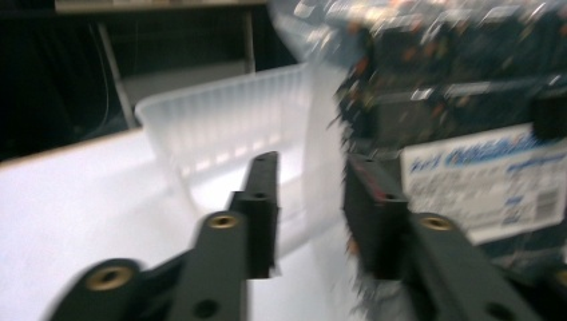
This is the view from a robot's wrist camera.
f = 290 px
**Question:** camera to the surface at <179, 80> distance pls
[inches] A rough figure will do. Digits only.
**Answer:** 66

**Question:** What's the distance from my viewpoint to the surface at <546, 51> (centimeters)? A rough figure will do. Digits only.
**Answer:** 14

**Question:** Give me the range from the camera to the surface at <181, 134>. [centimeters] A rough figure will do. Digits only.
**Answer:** 32

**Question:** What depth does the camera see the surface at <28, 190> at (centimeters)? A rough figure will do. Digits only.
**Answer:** 33

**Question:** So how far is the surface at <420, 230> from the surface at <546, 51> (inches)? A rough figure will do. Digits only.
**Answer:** 5

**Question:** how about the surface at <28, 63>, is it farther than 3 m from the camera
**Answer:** No.

